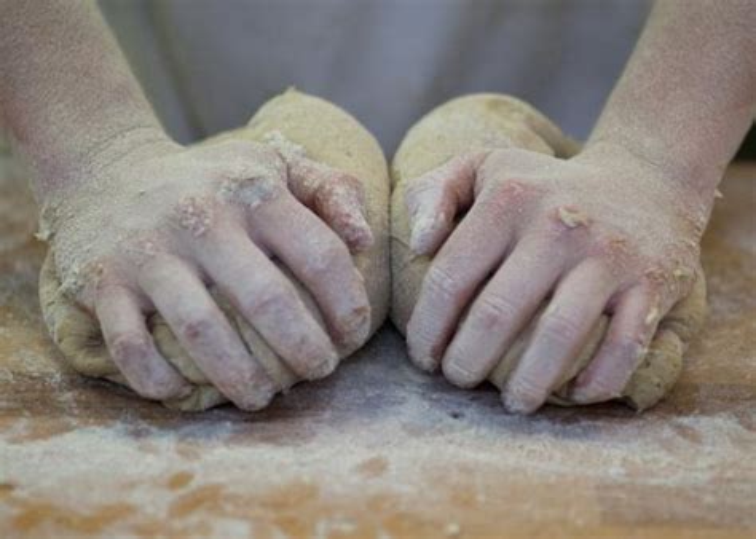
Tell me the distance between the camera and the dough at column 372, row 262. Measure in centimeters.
70.7
